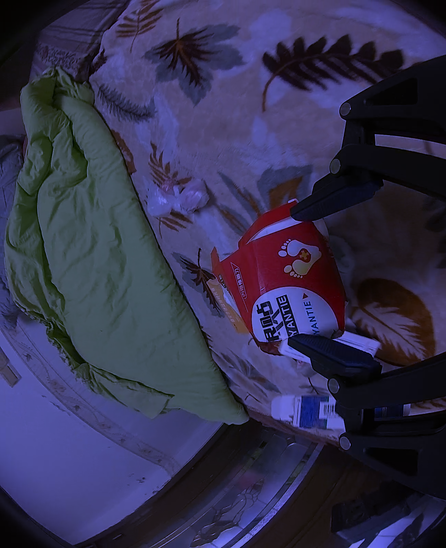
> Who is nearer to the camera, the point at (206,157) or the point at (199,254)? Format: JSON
{"value": "point at (206,157)"}
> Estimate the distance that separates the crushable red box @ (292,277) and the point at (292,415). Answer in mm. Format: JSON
{"value_mm": 170}
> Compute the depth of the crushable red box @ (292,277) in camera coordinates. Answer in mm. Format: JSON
{"value_mm": 114}
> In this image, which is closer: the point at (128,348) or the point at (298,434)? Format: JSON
{"value": "point at (128,348)"}
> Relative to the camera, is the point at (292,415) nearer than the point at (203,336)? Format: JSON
{"value": true}
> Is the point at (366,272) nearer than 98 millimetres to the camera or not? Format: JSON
{"value": false}
